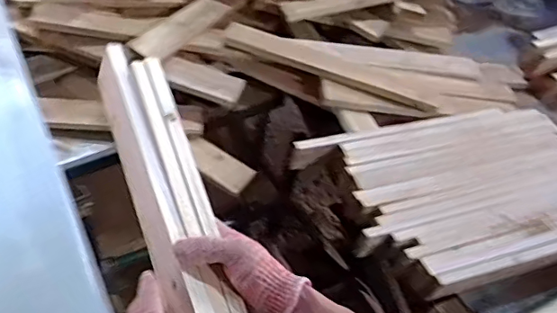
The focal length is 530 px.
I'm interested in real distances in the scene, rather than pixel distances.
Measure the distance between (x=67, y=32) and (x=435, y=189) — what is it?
32.21 inches

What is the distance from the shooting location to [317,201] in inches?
74.94

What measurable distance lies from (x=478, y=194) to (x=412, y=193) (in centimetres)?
12.2

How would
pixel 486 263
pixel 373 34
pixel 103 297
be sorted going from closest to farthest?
pixel 103 297 → pixel 486 263 → pixel 373 34

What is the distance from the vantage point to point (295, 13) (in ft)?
4.409

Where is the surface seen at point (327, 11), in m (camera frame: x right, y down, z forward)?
(0.109, -0.351, 1.365)

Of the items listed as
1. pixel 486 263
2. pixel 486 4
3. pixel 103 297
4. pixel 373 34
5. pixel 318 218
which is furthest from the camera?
pixel 318 218

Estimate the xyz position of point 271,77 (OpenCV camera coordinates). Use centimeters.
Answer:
(-2.1, -17.2, 120.0)

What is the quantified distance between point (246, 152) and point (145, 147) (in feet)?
3.534

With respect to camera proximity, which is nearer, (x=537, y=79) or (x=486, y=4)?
(x=537, y=79)

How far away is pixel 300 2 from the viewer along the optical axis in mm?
1335

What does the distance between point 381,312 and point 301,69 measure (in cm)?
70.3

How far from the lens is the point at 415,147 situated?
1.159 meters

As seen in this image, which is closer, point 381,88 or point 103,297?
point 103,297

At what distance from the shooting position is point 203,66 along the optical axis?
3.765 ft

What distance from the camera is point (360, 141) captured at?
114.6 centimetres

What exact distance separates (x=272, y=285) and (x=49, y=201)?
34.5cm

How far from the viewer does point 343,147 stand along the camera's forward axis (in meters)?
1.119

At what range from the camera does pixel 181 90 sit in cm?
113.3

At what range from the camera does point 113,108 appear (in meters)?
0.667

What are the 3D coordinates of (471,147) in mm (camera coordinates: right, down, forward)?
(384, -15, 1166)

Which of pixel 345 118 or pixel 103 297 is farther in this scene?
pixel 345 118

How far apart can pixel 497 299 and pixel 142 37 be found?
0.853 metres
